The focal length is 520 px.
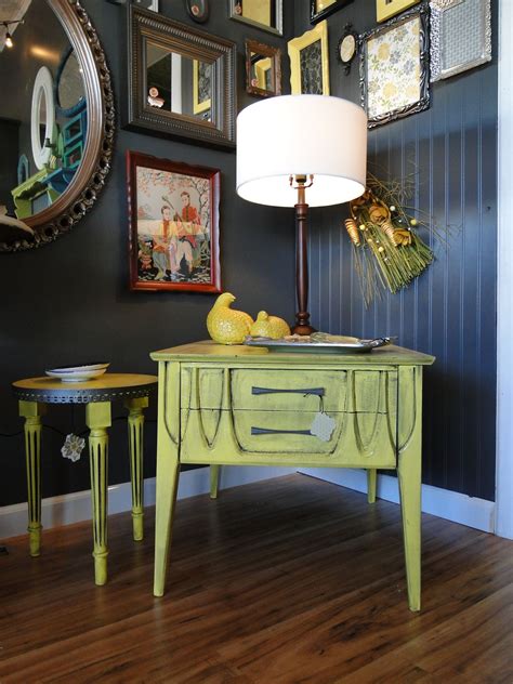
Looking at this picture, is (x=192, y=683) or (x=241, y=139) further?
(x=241, y=139)

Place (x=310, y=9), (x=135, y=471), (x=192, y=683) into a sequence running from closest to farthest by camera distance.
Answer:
1. (x=192, y=683)
2. (x=135, y=471)
3. (x=310, y=9)

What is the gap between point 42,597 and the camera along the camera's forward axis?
4.54ft

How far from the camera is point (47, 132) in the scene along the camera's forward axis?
6.08 feet

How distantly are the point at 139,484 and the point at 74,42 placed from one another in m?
1.58

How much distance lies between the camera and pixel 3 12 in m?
1.76

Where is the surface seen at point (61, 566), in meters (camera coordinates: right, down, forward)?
(-0.58, 0.67, 1.57)

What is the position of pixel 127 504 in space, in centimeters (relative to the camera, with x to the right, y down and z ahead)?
(-50, 63, 204)

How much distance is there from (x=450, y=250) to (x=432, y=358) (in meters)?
0.75

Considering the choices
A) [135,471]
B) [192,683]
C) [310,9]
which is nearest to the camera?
[192,683]

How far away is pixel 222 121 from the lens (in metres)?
2.25

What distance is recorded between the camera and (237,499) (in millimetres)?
2189

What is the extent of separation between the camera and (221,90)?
7.37 feet

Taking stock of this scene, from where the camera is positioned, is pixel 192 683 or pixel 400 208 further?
pixel 400 208

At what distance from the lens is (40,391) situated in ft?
4.76

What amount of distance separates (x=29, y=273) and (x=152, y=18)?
1098mm

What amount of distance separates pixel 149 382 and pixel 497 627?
1.10 m

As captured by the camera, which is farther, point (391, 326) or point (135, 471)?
point (391, 326)

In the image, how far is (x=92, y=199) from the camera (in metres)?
1.94

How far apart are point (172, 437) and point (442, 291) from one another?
1.16m

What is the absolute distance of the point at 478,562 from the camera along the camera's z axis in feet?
5.21

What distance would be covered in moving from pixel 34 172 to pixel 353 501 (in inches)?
68.6

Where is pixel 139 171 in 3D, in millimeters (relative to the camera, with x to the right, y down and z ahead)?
(-459, -666, 2051)
